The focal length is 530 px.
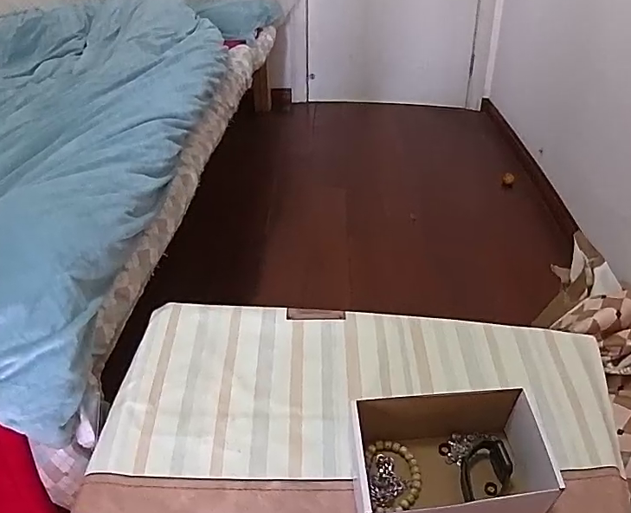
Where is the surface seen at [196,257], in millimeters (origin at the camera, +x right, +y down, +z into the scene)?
(-350, -3, 1556)

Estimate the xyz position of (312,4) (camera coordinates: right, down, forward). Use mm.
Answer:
(-23, -1203, 2321)

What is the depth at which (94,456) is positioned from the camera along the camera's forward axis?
510mm

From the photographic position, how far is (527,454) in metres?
0.473

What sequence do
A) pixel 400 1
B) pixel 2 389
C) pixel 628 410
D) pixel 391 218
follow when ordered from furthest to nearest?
pixel 400 1 → pixel 391 218 → pixel 628 410 → pixel 2 389

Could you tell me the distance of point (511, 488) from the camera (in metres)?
0.472

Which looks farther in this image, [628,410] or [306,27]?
[306,27]

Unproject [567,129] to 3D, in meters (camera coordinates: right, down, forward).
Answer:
(0.849, -0.475, 1.661)

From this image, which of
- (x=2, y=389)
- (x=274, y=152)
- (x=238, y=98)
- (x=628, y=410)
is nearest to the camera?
(x=2, y=389)

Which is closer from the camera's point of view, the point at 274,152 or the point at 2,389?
the point at 2,389

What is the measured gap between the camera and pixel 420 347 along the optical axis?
63.7 cm

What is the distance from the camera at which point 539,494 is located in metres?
0.398

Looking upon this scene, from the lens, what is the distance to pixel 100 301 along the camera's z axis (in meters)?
0.649

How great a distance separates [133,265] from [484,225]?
1257 mm

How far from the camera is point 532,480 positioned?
457mm

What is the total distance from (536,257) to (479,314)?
382 mm

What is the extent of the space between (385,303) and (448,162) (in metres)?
0.934

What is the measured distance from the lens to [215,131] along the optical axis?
1.298m

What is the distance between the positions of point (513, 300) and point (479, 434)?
0.975 m

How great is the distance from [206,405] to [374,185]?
1.454 metres

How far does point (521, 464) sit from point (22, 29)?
208.7 cm

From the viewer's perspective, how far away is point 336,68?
2526mm

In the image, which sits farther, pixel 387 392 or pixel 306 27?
pixel 306 27
